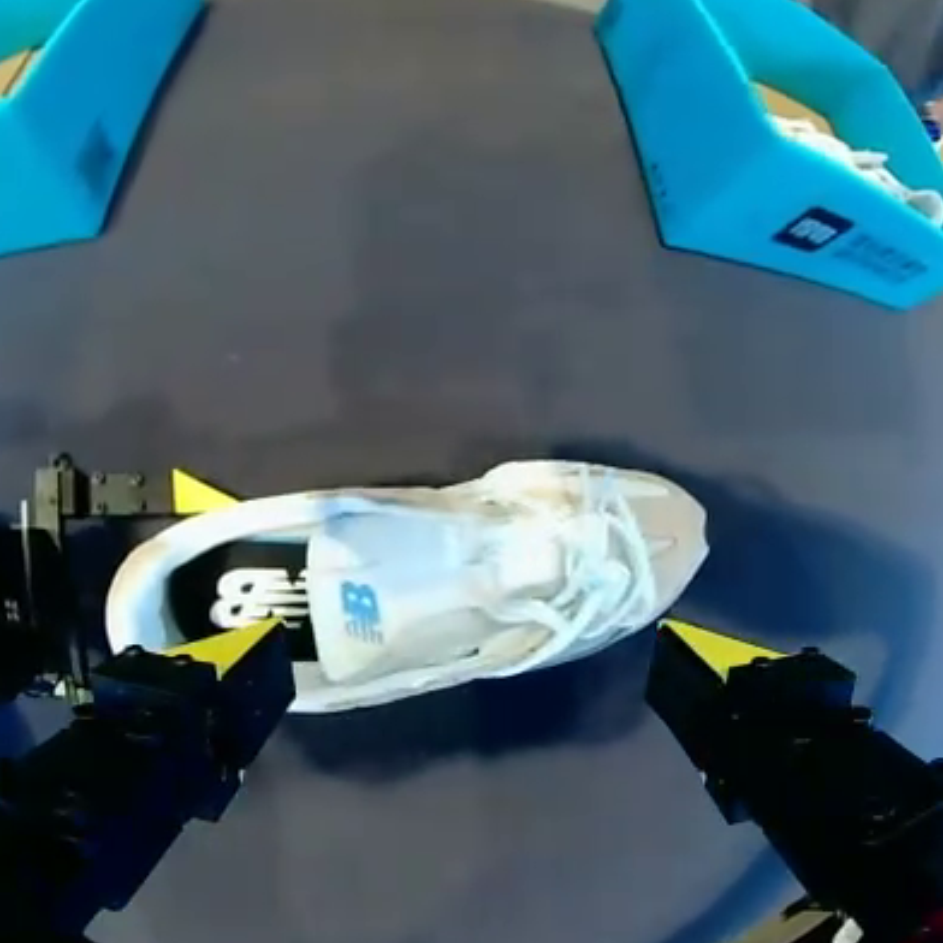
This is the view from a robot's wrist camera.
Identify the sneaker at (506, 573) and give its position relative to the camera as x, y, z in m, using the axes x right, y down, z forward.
(0.012, 0.048, 0.184)
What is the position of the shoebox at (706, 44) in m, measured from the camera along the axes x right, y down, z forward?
(0.158, -0.273, 0.238)
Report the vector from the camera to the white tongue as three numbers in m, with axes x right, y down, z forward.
(-0.026, 0.048, 0.174)
